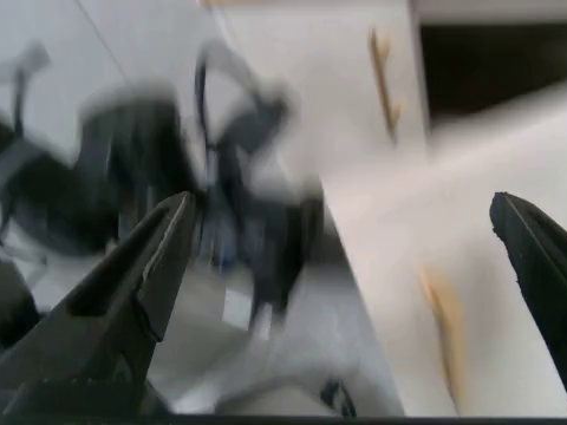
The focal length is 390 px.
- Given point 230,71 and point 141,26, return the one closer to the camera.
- Pretty sure it's point 141,26.
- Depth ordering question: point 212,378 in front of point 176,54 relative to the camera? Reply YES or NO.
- NO.
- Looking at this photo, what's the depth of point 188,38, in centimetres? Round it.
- 76cm.
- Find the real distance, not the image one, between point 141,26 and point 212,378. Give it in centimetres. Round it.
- 85cm
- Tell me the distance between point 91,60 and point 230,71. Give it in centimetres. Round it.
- Somewhere around 26cm.
